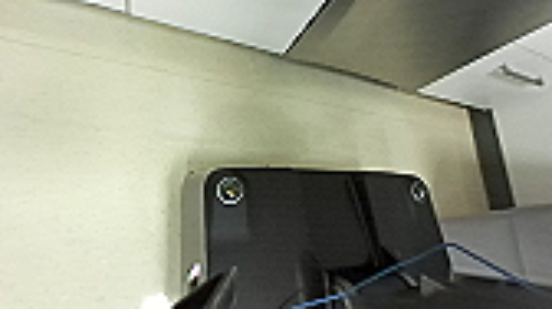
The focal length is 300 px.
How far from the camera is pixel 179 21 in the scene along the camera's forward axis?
2.784 feet

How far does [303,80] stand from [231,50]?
0.951ft

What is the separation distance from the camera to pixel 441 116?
1.442 meters

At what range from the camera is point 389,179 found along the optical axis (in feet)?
2.642

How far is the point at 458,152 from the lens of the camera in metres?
1.418

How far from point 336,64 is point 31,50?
90.1 centimetres

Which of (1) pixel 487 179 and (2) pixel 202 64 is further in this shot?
(1) pixel 487 179

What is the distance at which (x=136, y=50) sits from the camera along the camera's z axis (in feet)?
2.918

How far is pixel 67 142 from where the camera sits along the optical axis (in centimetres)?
76.6

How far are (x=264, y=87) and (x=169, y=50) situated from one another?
0.328 m

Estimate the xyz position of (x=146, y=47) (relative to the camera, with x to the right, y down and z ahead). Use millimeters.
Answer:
(-394, -325, 905)

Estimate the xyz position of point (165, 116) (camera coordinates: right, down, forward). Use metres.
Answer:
(-0.324, -0.112, 0.879)

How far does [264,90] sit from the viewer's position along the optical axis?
104.7 cm

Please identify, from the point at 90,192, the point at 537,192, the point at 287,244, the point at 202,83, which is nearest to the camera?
the point at 287,244

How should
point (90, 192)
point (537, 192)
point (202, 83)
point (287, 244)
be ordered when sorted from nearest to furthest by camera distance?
1. point (287, 244)
2. point (90, 192)
3. point (202, 83)
4. point (537, 192)

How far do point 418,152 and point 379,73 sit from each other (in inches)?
16.48

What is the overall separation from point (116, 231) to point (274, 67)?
28.86 inches

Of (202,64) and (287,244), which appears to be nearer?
(287,244)

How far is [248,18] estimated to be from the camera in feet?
2.743

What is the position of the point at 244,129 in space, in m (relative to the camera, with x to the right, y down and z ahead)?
(-0.102, -0.081, 0.976)

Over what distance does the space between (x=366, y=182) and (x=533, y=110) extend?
1.062 m

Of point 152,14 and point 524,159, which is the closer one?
point 152,14

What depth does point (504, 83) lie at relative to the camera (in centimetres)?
120.0
